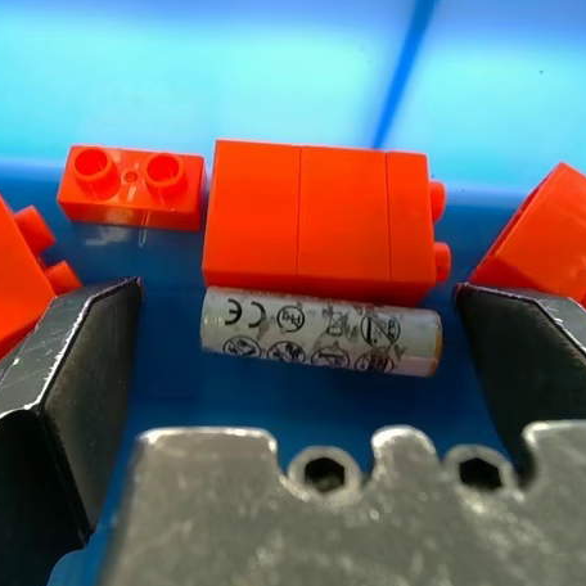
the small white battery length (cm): 4.6
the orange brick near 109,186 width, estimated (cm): 1.6
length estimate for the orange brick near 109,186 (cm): 3.0
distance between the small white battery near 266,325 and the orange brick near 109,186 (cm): 4.5
